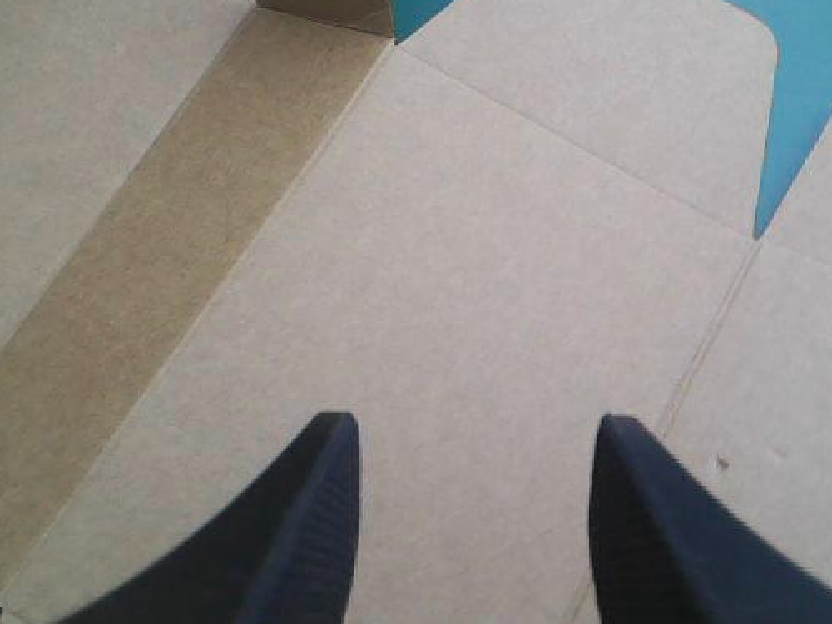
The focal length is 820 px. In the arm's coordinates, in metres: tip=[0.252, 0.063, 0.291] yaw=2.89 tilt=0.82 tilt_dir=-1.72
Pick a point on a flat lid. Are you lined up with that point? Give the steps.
Flat lid: at (485, 228)
Where the gripper would land, going straight down: (526, 585)
Gap right in the picture ≈ -0.016 m
Gap up in the picture ≈ 0.149 m
Picture right, in the arm's axes = (cos(yaw), sin(yaw)) = (cos(2.89), sin(2.89)) = (-0.969, 0.249)
Picture up, in the arm's axes = (-sin(yaw), cos(yaw)) = (-0.249, -0.969)
Move = gap right × picture right + gap up × picture up = -0.016 × (-0.969, 0.249) + 0.149 × (-0.249, -0.969) = (-0.022, -0.148) m
New position = tip + move = (0.252, 0.063) + (-0.022, -0.148) = (0.230, -0.085) m
Length of the move = √((-0.022)² + (-0.148)²) = 0.150 m
Lined up (within 0.02 m)? 0.150 ≥ 0.02, so no
